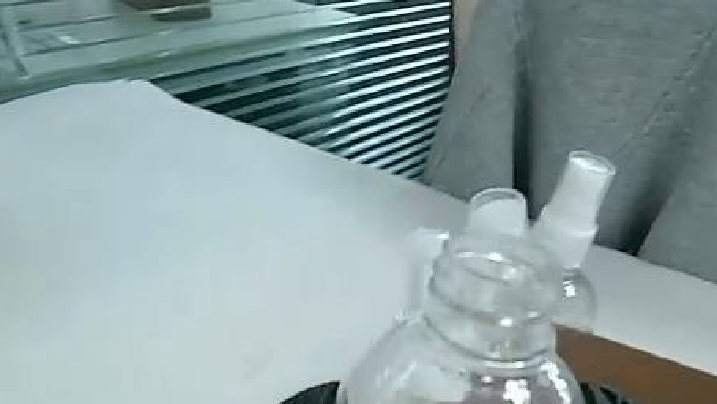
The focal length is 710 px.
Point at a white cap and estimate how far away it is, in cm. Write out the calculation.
Position in the image: (566, 228)
Opposite edges: (552, 197), (596, 219)
Apparent size = √((596 - 552)² + (219 - 197)²) = 49 px
Real size ≈ 1.9 cm
Depth = focal length × real size / apparent size = 710 × 1.9 / 49 = 27.5 cm
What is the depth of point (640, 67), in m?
0.454
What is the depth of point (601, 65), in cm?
46.8
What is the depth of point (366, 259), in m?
0.491
